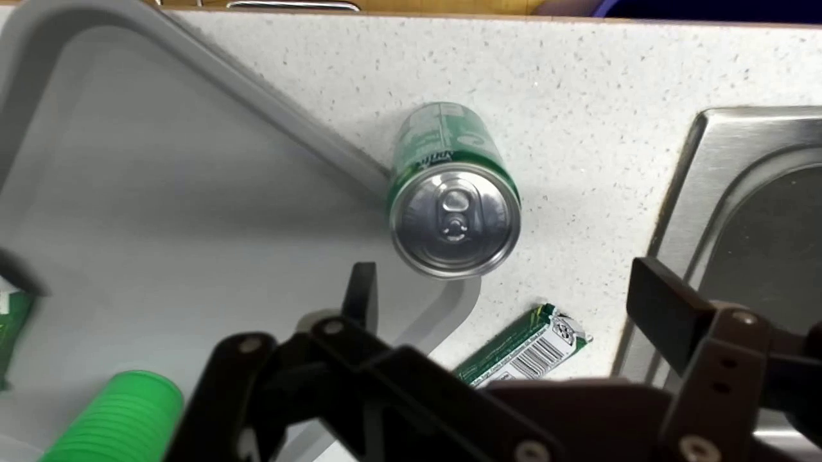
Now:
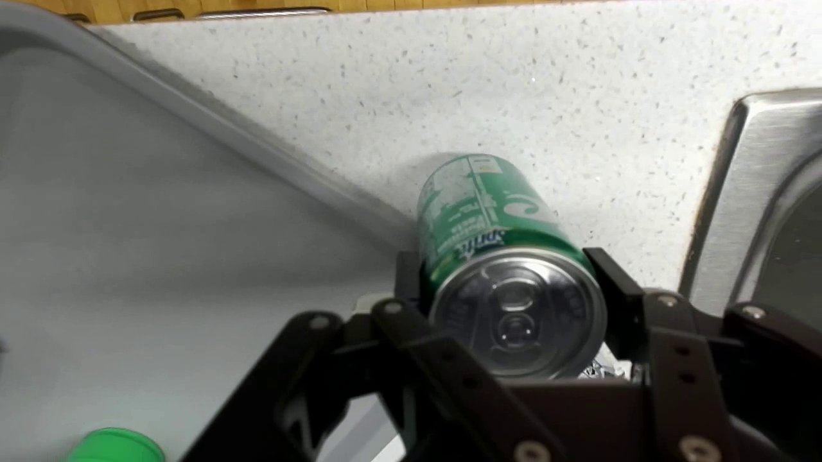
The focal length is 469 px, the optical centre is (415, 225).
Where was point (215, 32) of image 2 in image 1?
[272, 23]
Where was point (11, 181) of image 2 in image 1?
[74, 140]
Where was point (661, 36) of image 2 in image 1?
[642, 55]
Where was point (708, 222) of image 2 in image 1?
[669, 212]
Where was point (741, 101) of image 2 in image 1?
[702, 113]
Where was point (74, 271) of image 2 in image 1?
[120, 224]
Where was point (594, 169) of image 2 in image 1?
[580, 162]
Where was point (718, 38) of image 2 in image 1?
[687, 60]
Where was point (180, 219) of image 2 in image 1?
[222, 183]
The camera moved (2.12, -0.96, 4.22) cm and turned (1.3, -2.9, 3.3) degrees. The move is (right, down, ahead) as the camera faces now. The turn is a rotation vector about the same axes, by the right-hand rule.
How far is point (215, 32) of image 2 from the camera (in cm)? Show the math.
Match in image 1: (272, 23)
Lens distortion: small
With the camera's turn undone = (272, 23) rotated by (-1.3, 2.9, -3.3) degrees = (288, 46)
Shift in x = 288 - 215 = 73 px
Pixels from centre = 288 - 415 = -127 px
Depth = (focal length * move right - pixels from centre * move ahead) / shift = (469 * 2.12 - (-127) * 4.22) / 73 = (994.28 - (-535.94)) / 73 = 1530.22 / 73 = 21.0 cm
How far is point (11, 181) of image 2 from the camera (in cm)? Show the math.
Match in image 1: (74, 140)
Lens distortion: small
With the camera's turn undone = (74, 140) rotated by (-1.3, 2.9, -3.3) degrees = (106, 172)
Shift in x = 106 - 11 = 95 px
Pixels from centre = 106 - 415 = -309 px
Depth = (focal length * move right - pixels from centre * move ahead) / shift = (469 * 2.12 - (-309) * 4.22) / 95 = (994.28 - (-1303.98)) / 95 = 2298.26 / 95 = 24.2 cm
